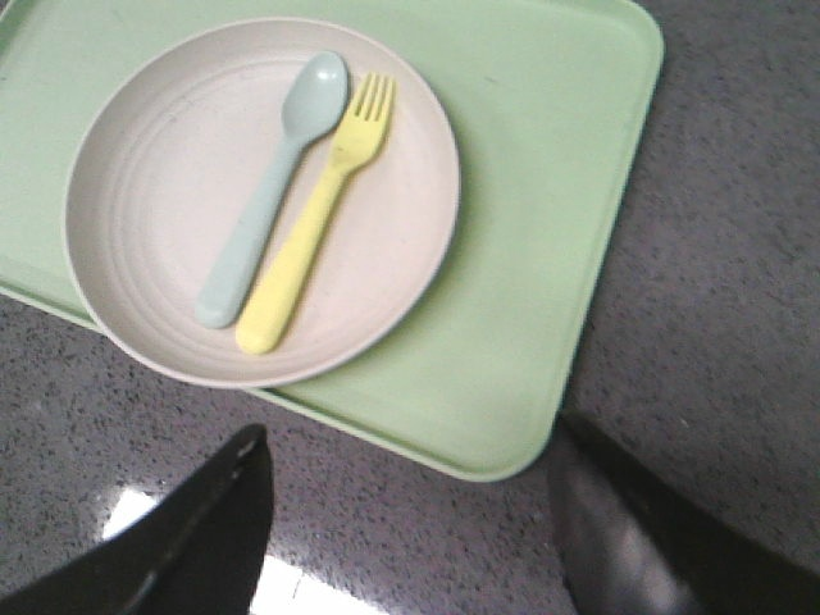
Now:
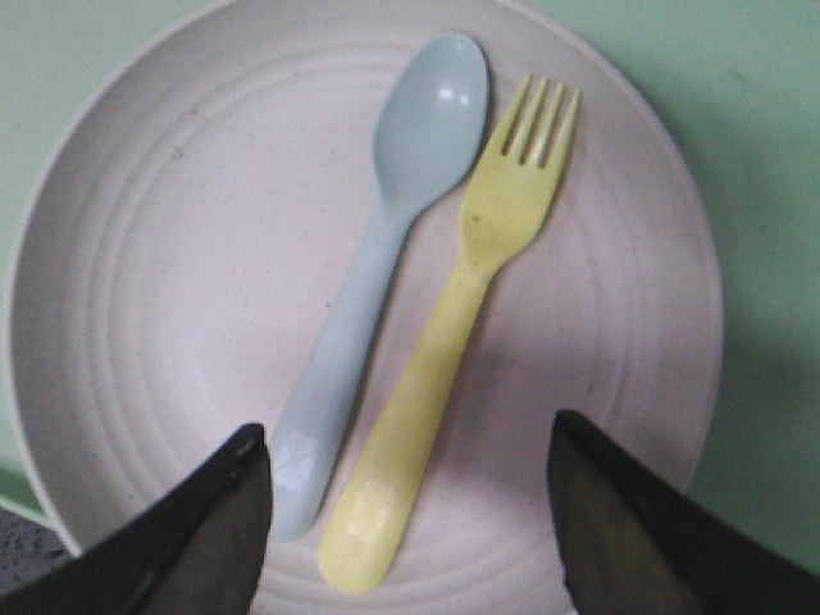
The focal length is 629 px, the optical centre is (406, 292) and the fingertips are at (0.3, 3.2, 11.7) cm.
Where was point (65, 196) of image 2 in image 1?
[107, 132]
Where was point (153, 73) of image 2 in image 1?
[162, 71]
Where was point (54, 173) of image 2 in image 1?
[102, 116]
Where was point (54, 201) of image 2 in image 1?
[100, 133]
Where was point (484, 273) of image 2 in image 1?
[341, 173]
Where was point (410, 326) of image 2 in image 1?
[297, 205]
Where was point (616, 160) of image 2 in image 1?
[418, 119]
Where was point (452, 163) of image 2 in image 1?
[326, 119]
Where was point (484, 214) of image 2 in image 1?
[344, 147]
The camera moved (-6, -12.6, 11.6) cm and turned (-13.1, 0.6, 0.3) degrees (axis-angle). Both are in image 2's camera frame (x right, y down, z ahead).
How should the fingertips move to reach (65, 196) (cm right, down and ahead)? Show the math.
Same point in image 1: (107, 132)
Lens distortion: small
Corrected for the turn = (107, 132) rotated by (13.1, -0.6, -0.3) degrees = (70, -33)
Shift in y = -33 − 196 = -229 px
Pixels from centre = -33 − 292 = -325 px
Depth = (focal length × move down − pixels from centre × move ahead) ÷ shift = (629 × (-12.6) − (-325) × 11.6) ÷ (-229) = (-7925.4 − (-3770)) ÷ (-229) = -4155.4 ÷ (-229) = 18.1 cm
Right of the camera ≈ -9.6 cm
Down from the camera ≈ -2.7 cm
From the fingertips = (right, down, depth) − fingertips = (-9.6, -2.7, 18.1) − (0.3, 3.2, 11.7) = (-9.9, -5.9, 6.4) cm
If I closed now, would that point be between the fingertips? no
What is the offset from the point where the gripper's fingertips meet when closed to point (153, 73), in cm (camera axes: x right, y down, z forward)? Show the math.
Same point in image 1: (162, 71)
Lens distortion: small
Corrected for the turn = (162, 71) rotated by (13.1, -0.6, -0.3) degrees = (123, -108)
Shift in y = -108 − 73 = -181 px
Pixels from centre = -108 − 292 = -400 px
Depth = (focal length × move down − pixels from centre × move ahead) ÷ shift = (629 × (-12.6) − (-400) × 11.6) ÷ (-181) = (-7925.4 − (-4640)) ÷ (-181) = -3285.4 ÷ (-181) = 18.2 cm
Right of the camera = (x − centre x) × depth ÷ focal length = (153 − 406) × 18.2 ÷ 629 = -7.3 cm
Down from the camera = (y − centre y) × depth ÷ focal length = (73 − 292) × 18.2 ÷ 629 = -6.3 cm
From the fingertips = (right, down, depth) − fingertips = (-7.3, -6.3, 18.2) − (0.3, 3.2, 11.7) = (-7.6, -9.5, 6.5) cm
If I closed now, would that point be between the fingertips? no
